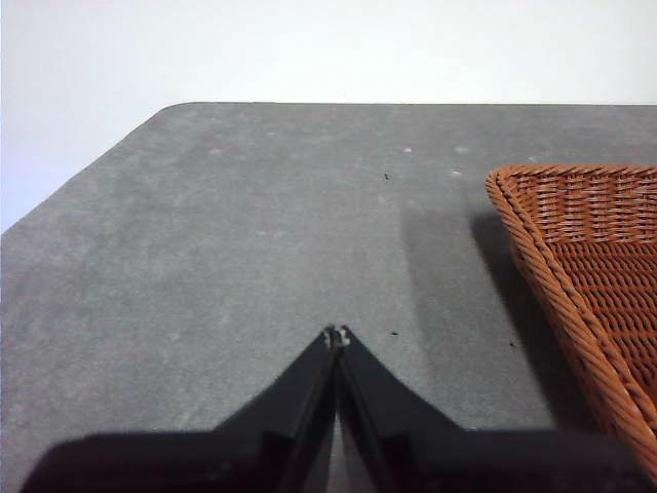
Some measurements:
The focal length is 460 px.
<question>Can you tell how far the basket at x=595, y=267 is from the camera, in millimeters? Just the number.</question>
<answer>341</answer>
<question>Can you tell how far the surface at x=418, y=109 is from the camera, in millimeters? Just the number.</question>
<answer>708</answer>
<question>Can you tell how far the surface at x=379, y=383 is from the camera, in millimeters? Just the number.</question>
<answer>95</answer>
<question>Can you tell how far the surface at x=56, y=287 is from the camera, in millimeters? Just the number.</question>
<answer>337</answer>
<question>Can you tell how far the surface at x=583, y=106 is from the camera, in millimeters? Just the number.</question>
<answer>708</answer>
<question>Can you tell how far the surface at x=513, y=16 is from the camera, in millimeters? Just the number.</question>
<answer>650</answer>
